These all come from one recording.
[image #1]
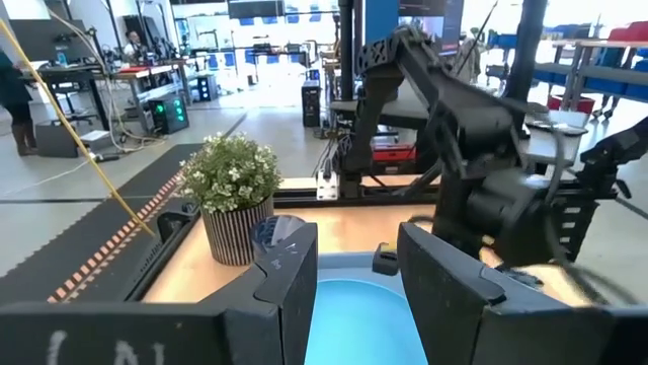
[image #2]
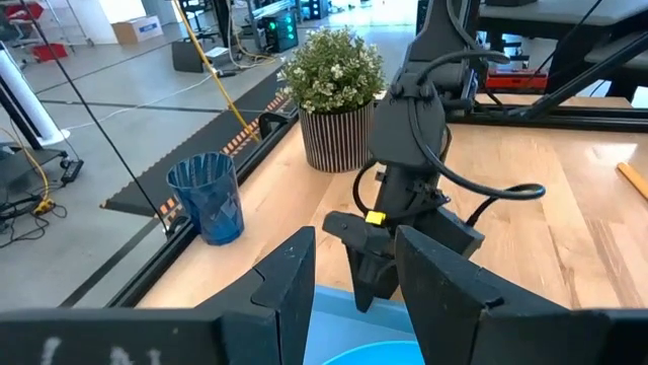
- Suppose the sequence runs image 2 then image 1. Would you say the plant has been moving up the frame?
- No.
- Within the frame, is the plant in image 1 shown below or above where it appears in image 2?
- Below.
